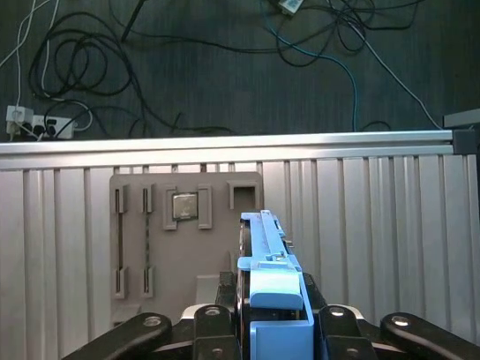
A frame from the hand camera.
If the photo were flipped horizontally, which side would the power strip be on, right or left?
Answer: right
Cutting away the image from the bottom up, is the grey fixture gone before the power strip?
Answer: yes
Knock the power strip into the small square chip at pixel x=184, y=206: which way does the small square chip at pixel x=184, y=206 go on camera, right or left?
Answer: right
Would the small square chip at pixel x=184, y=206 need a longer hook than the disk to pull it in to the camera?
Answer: yes
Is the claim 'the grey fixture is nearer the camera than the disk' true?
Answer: no
